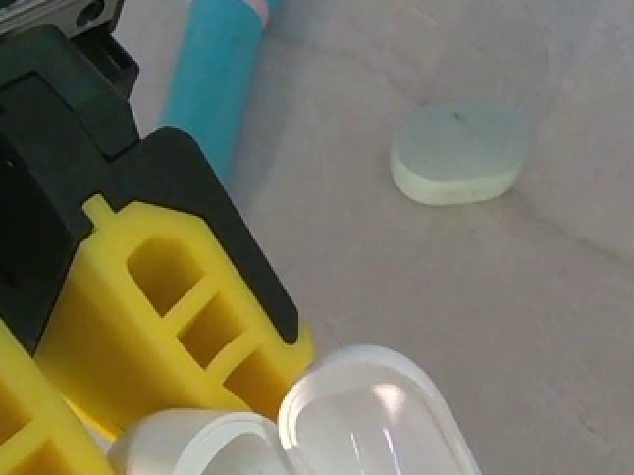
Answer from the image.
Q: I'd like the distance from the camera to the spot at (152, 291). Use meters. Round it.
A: Roughly 0.12 m.
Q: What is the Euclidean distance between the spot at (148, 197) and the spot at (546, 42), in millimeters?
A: Roughly 327 mm.
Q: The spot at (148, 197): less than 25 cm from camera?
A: Yes.
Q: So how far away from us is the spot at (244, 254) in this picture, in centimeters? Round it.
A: Roughly 12 cm.
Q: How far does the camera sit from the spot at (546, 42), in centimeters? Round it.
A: Roughly 39 cm.
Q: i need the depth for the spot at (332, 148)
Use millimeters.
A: Roughly 360 mm.
